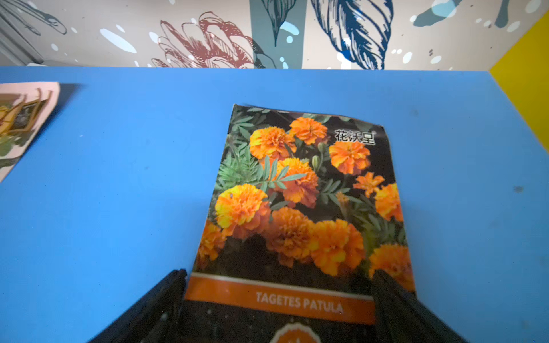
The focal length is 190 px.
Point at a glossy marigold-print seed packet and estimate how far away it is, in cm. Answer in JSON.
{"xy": [304, 227], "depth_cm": 10.4}
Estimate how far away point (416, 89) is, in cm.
15.9
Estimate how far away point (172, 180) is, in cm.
12.6
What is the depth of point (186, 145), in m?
0.138
